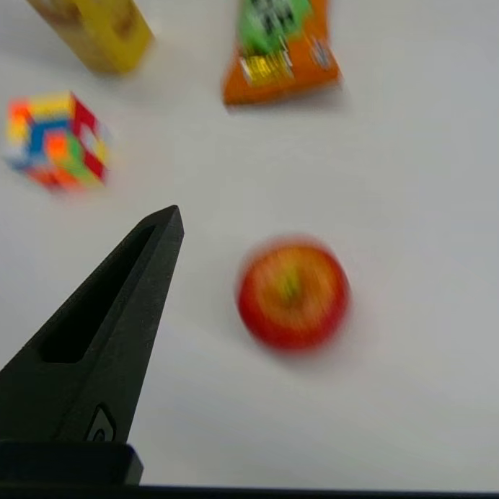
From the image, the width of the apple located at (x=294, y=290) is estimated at 0.077 meters.
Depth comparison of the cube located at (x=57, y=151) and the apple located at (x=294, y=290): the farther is the cube.
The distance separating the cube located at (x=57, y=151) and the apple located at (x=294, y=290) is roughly 0.245 meters.
